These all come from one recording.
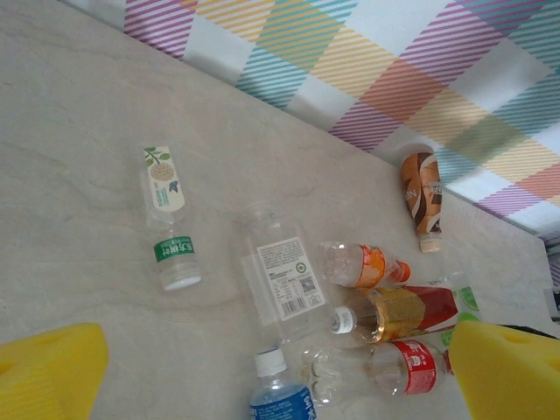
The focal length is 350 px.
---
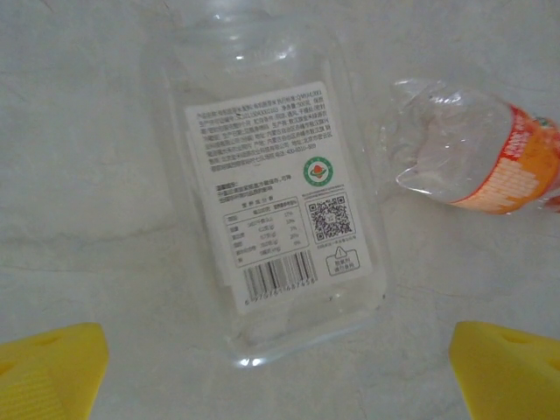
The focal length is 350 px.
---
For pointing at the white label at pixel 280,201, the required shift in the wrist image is up.
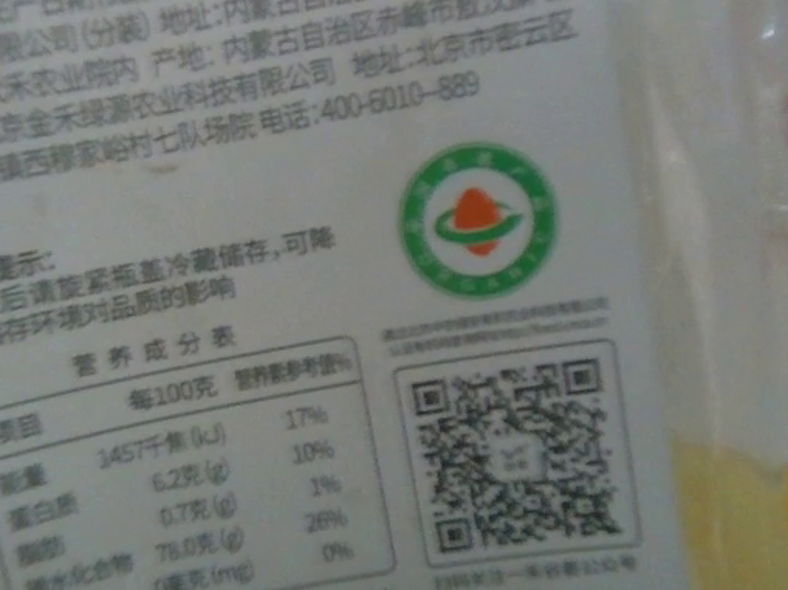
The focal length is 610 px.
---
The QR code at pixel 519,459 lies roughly 4.8 centimeters from the fingertips.
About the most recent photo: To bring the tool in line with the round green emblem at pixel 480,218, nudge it right.
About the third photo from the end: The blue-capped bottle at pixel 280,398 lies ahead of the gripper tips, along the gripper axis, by 14.6 centimeters.
